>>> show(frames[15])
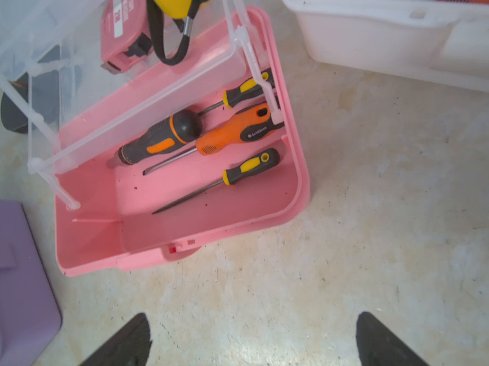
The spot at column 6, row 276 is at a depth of 31 centimetres.
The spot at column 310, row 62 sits 21 centimetres from the camera.
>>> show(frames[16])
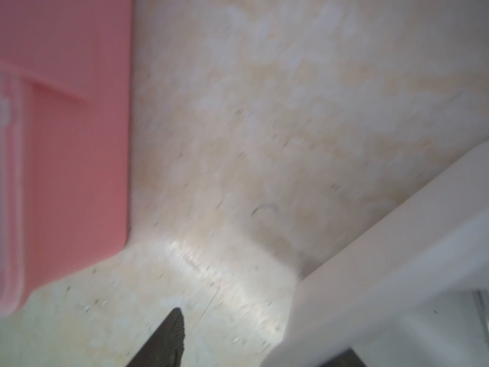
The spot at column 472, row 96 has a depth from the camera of 10 centimetres.
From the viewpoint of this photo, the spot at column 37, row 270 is 11 centimetres away.
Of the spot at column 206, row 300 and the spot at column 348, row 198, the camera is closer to the spot at column 348, row 198.
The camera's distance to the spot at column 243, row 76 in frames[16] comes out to 13 centimetres.
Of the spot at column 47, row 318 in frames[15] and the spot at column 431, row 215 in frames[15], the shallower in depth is the spot at column 431, row 215 in frames[15].
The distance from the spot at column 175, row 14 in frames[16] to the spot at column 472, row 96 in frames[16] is 18 centimetres.
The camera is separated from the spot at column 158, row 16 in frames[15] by 17 centimetres.
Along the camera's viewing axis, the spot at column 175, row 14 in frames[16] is 15 centimetres out.
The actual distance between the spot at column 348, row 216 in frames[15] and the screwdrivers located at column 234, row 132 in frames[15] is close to 12 centimetres.
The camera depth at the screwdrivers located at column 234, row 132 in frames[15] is 20 centimetres.
